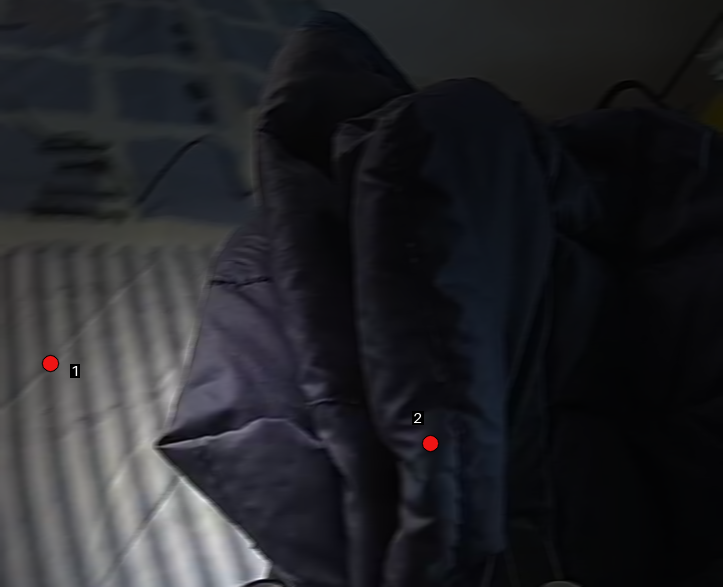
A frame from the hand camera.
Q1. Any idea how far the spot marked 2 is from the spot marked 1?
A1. 34.4cm.

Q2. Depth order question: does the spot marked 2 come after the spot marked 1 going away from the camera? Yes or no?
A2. No.

